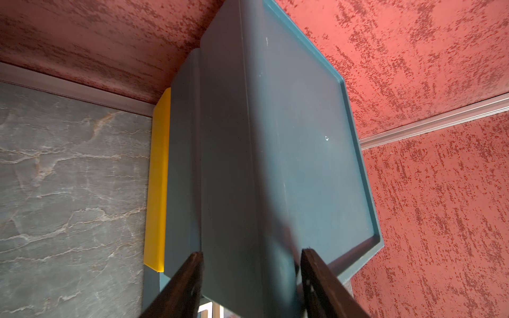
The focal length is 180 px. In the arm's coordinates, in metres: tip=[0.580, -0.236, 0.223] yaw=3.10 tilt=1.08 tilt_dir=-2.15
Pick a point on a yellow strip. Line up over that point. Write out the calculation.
Yellow strip: pixel (158, 172)
Where the gripper would land: (252, 258)
Error right in the image ≈ -0.015 m
Error up in the image ≈ 0.075 m
Image right, in the arm's axes = (cos(yaw), sin(yaw)) = (cos(3.10), sin(3.10)) = (-0.999, 0.042)
Image up, in the arm's axes = (-sin(yaw), cos(yaw)) = (-0.042, -0.999)
Move = error right × image right + error up × image up = -0.015 × (-0.999, 0.042) + 0.075 × (-0.042, -0.999) = (0.012, -0.076) m
Goal = tip + move = (0.580, -0.236) + (0.012, -0.076) = (0.592, -0.312) m
Length of the move = √(0.012² + (-0.076)²) = 0.077 m
Lined up before moving (within 0.02 m)? 0.077 ≥ 0.02, so no
